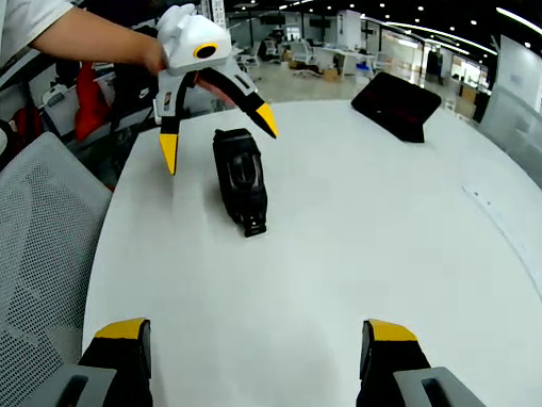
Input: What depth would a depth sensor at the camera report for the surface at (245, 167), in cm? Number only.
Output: 21.8
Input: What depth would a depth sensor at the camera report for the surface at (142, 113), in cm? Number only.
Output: 87.2
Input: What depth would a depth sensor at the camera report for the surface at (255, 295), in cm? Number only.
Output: 18.4
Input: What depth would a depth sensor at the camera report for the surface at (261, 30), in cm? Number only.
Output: 432.4
